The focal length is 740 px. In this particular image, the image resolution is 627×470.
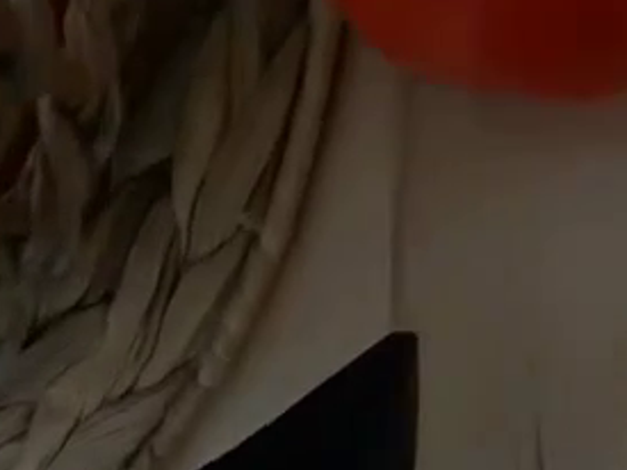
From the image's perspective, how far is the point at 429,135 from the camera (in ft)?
0.464

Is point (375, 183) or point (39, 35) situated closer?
point (39, 35)

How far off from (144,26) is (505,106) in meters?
0.076

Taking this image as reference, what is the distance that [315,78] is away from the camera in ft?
0.479

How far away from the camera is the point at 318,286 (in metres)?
0.155

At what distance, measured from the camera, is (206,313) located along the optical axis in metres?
0.159

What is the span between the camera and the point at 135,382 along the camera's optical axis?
0.559 feet

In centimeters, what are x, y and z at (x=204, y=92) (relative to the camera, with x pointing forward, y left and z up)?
(15.5, 2.1, 2.8)

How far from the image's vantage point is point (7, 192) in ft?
0.364

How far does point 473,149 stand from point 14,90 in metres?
0.075

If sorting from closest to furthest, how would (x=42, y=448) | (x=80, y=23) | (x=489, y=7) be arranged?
(x=489, y=7)
(x=80, y=23)
(x=42, y=448)

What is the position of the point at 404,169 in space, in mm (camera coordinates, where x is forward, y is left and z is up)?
(144, -18, 13)

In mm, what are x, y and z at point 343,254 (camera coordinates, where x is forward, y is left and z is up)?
(152, -7, -4)

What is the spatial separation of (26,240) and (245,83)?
0.052m

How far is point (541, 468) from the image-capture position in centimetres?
12.9

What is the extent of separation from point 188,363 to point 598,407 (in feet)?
0.280

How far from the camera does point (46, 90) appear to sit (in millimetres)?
106

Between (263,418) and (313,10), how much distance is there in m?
0.085

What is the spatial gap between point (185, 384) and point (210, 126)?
5.5 cm

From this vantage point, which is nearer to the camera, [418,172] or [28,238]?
[28,238]

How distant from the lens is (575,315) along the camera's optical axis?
12.6 centimetres

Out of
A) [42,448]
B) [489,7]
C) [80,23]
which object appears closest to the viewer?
[489,7]
